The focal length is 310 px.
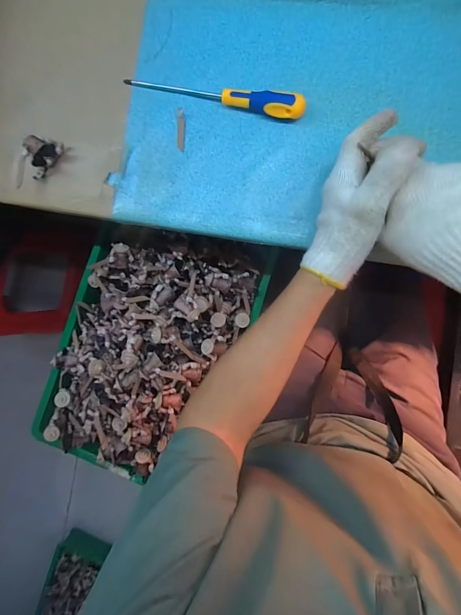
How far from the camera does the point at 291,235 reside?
0.392m

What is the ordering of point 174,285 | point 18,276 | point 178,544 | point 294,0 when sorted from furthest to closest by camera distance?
point 18,276
point 174,285
point 294,0
point 178,544

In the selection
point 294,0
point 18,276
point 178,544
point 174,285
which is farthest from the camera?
point 18,276

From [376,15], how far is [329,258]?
34.0 centimetres

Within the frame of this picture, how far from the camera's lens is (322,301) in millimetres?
329

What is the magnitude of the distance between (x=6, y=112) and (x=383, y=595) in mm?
672

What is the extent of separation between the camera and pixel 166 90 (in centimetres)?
37.7

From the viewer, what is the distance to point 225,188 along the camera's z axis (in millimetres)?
396

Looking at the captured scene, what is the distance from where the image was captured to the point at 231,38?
1.189 feet

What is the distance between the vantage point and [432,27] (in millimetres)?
328

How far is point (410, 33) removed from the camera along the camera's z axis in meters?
0.332

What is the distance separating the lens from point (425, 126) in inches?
13.68

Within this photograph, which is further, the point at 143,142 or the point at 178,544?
the point at 143,142

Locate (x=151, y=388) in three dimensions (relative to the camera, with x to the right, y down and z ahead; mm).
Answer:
(-141, 134, 575)

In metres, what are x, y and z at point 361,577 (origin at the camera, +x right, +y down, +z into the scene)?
(0.086, 0.171, 0.232)

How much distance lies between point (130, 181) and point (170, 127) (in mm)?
95

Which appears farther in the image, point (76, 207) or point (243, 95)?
point (76, 207)

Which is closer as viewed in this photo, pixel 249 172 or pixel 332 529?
pixel 332 529

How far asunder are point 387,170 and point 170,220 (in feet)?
0.905

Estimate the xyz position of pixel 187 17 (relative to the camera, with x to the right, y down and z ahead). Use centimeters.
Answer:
(-6.1, -40.6, 36.4)

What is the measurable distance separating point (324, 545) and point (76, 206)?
48.6 centimetres

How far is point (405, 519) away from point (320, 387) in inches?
9.16

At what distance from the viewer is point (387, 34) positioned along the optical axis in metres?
0.336
